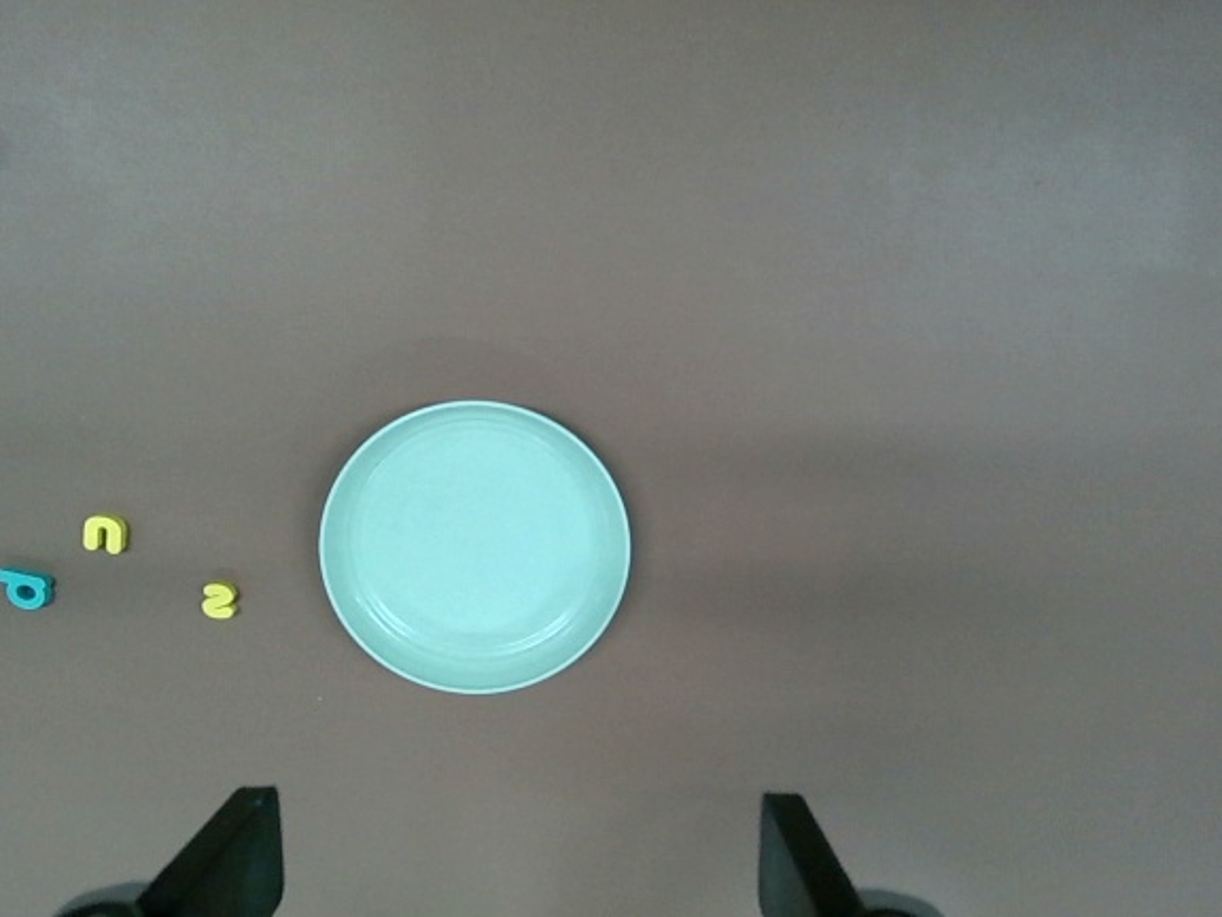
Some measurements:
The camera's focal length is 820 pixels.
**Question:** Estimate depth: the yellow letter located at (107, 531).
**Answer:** 530 mm, roughly.

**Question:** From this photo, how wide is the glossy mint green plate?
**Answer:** About 197 mm, judging by the image.

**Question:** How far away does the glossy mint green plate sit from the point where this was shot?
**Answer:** Estimated at 544 mm.

